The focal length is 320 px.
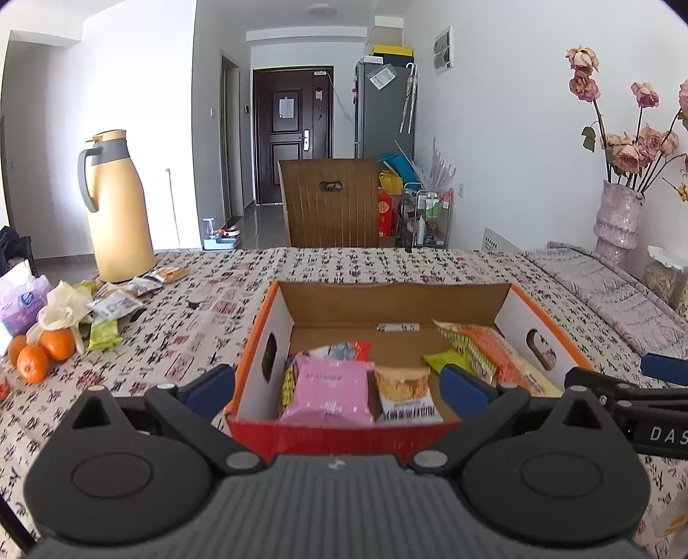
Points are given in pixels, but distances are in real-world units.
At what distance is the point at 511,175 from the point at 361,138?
1.87m

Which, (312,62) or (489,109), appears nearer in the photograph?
(489,109)

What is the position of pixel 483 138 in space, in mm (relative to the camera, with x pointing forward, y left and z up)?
(1488, -785, 813)

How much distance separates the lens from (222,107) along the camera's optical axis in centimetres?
306.7

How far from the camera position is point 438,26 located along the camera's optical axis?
1.76 m

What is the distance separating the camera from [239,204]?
12.242 feet

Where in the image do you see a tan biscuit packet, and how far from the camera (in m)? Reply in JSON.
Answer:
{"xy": [406, 393], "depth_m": 0.293}

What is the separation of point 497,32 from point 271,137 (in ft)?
12.31

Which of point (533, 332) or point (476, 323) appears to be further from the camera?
point (476, 323)

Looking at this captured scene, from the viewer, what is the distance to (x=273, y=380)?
0.31 meters

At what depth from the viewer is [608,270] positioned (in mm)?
563

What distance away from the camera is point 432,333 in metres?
0.41

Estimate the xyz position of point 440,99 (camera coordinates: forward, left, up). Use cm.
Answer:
(200.9, -75.6, 140.0)

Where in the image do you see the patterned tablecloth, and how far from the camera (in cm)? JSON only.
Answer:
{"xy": [193, 335], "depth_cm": 39.8}

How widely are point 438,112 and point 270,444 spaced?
8.219 ft

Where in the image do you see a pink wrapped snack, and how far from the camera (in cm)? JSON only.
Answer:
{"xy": [328, 393], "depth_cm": 24.9}

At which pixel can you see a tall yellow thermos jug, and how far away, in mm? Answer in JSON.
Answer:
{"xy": [117, 210], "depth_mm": 503}

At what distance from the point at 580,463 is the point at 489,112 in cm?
178.3

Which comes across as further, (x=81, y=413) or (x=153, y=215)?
(x=153, y=215)

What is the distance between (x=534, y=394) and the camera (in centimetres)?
24.5

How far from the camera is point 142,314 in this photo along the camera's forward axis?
1.452 ft
